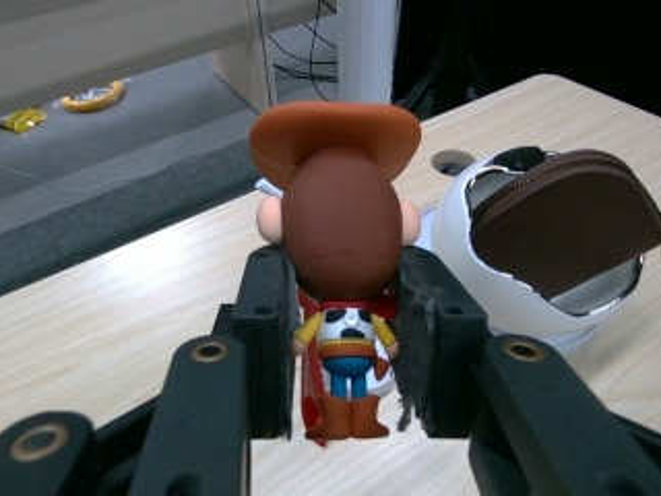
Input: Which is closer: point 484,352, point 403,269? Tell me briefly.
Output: Checking point 484,352 against point 403,269, the one with less depth is point 484,352.
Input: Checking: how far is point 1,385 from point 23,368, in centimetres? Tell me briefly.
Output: As the crow flies, point 1,385 to point 23,368 is 1.9 cm.
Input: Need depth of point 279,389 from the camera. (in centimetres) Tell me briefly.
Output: Relative to the camera, point 279,389 sits at a depth of 7.8 cm.
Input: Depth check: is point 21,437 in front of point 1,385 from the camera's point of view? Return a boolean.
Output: true
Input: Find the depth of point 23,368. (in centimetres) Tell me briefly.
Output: The camera sees point 23,368 at a depth of 34.3 cm.
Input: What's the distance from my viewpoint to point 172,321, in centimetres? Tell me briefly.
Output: From the viewpoint of this photo, point 172,321 is 36.9 cm away.
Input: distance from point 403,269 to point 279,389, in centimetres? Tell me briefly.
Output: Straight-line distance, point 403,269 to point 279,389: 3.9 cm.
